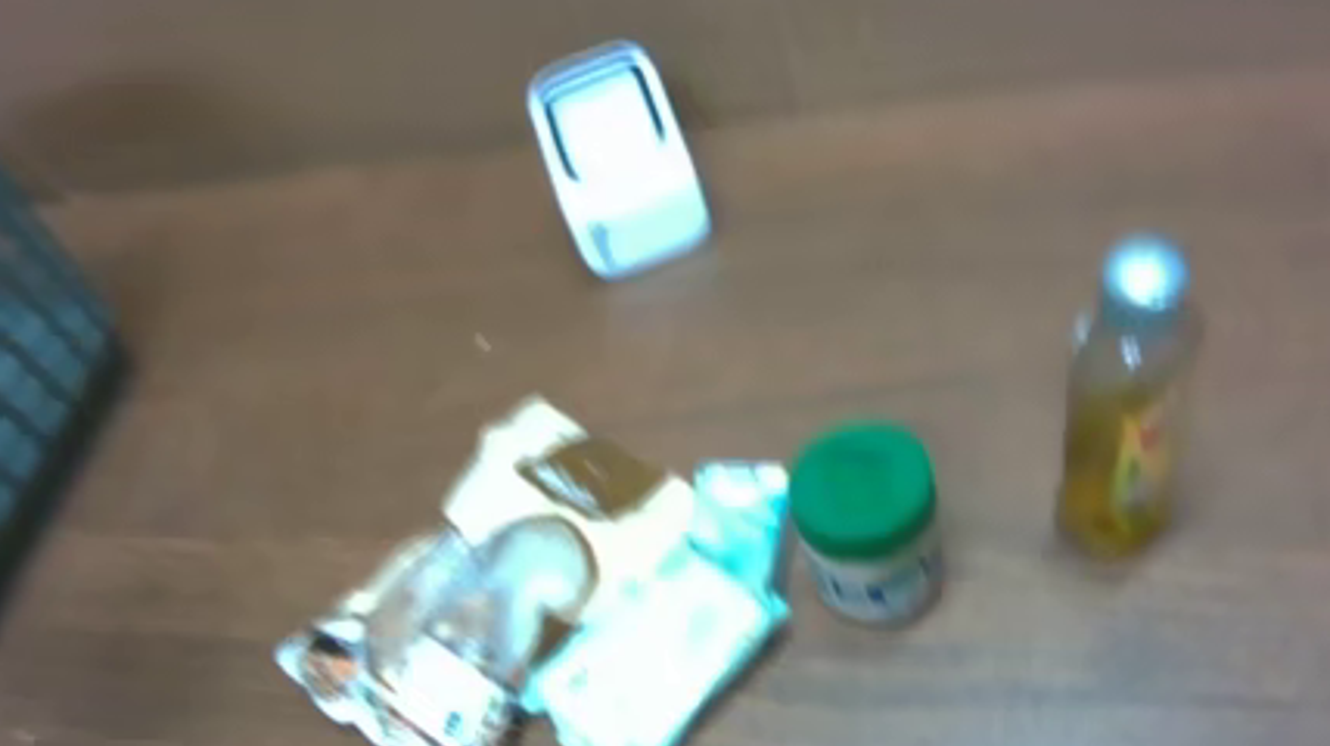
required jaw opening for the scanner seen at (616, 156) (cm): 9.3
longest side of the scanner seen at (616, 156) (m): 0.150
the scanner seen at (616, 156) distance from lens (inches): 25.9
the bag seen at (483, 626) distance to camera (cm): 52.9
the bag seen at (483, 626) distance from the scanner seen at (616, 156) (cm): 32.4
